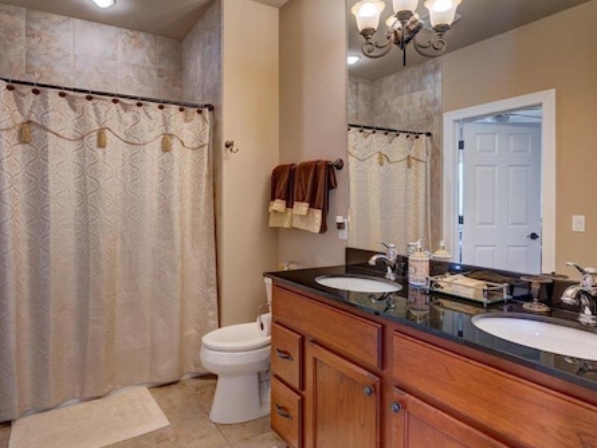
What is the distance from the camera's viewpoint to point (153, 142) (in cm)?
237

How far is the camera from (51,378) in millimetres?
2118

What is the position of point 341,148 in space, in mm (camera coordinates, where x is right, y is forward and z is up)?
(232, 2199, 435)

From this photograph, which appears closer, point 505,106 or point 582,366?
point 582,366

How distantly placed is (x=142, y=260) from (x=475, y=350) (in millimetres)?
1955

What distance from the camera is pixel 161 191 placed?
2.42 metres

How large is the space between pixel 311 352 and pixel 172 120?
170cm

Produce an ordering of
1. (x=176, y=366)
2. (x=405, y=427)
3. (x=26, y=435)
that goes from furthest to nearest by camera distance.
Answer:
(x=176, y=366)
(x=26, y=435)
(x=405, y=427)

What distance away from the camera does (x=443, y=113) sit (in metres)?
1.80

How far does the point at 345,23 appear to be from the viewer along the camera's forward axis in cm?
211

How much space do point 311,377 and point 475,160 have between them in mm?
1145

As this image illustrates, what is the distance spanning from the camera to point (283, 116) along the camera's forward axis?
2.63 metres

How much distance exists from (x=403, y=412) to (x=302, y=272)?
843 mm

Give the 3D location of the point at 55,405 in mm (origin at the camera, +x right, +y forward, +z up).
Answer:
(-1414, 2142, -1053)

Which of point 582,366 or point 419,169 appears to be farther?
point 419,169

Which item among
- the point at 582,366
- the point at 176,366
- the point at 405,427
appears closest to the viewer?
the point at 582,366

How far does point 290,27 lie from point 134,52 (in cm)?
126

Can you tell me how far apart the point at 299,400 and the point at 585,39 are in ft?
5.60

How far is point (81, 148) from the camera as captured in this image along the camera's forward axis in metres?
2.13

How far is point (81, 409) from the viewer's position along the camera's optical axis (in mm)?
2159

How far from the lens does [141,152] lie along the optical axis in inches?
91.7

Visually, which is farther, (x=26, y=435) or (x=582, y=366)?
(x=26, y=435)

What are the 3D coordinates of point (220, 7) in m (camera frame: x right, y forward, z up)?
(-0.52, 2.40, 1.43)
